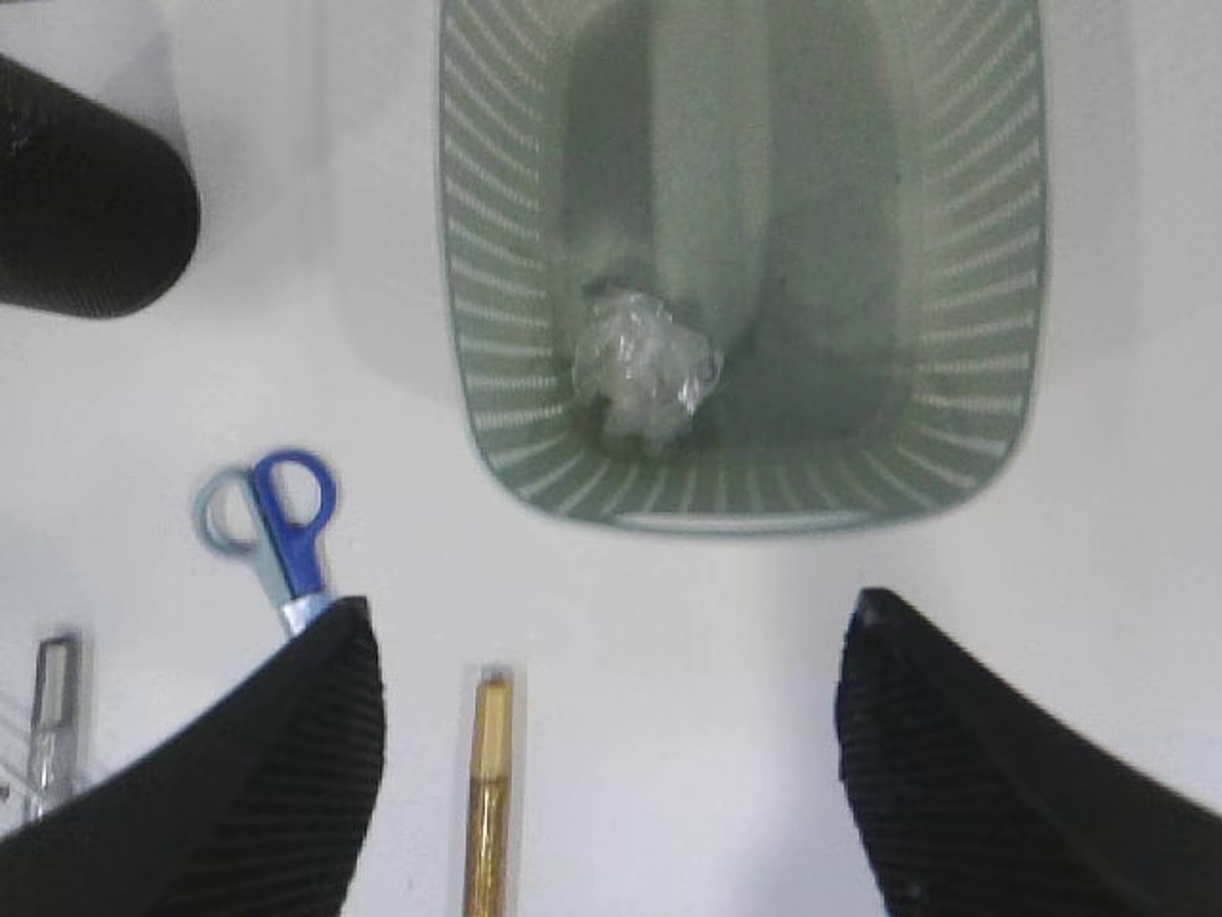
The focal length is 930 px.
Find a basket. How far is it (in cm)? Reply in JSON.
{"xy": [955, 308], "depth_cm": 29.7}
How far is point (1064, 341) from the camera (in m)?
0.32
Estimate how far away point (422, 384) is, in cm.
35.0
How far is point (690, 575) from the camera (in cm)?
33.8
